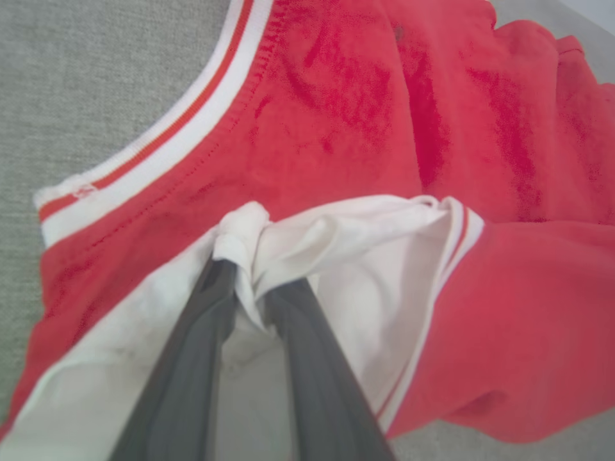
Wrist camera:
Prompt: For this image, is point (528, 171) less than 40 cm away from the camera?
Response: Yes

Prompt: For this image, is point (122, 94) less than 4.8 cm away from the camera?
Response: No

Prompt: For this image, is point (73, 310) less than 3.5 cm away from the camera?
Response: No

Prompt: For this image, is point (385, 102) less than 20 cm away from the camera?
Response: Yes

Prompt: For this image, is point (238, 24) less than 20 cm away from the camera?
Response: Yes

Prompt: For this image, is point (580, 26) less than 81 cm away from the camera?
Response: Yes

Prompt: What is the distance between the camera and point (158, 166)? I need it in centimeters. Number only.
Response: 10.0

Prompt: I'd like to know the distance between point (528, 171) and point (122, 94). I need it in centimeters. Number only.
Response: 19.7

